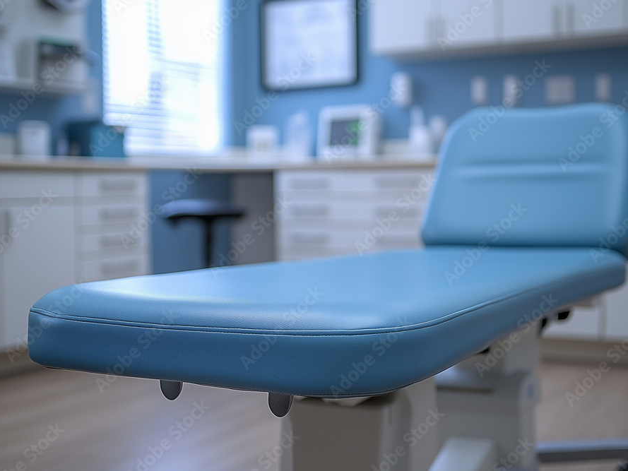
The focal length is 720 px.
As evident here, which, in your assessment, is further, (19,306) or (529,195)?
(19,306)

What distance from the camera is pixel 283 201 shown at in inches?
149

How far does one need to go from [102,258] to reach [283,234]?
1017 millimetres

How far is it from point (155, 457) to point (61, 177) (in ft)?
4.77

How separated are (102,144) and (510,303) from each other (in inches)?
113

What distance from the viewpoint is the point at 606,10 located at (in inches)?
132

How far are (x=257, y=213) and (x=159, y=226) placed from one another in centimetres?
63

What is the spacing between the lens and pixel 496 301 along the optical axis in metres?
0.88

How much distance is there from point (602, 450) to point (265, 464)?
0.82 meters

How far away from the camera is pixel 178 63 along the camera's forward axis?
4381mm

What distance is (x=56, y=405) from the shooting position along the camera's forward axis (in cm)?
242

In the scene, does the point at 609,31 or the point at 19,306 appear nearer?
the point at 19,306

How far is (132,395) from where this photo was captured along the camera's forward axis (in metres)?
2.54

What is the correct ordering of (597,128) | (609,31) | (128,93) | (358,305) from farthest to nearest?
(128,93)
(609,31)
(597,128)
(358,305)

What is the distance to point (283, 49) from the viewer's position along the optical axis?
4.62 metres

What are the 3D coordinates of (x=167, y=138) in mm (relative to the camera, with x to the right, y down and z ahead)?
(-884, -586, 4323)

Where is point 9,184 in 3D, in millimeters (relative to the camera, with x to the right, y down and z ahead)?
(-1157, -193, 2731)

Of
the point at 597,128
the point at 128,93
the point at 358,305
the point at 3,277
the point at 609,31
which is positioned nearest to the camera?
the point at 358,305

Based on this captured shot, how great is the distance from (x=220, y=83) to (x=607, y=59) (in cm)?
235

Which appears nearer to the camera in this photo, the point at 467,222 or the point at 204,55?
the point at 467,222

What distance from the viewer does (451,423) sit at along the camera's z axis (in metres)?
1.48

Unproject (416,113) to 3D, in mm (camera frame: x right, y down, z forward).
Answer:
(580, -692, 4065)

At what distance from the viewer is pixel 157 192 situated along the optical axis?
4155 mm
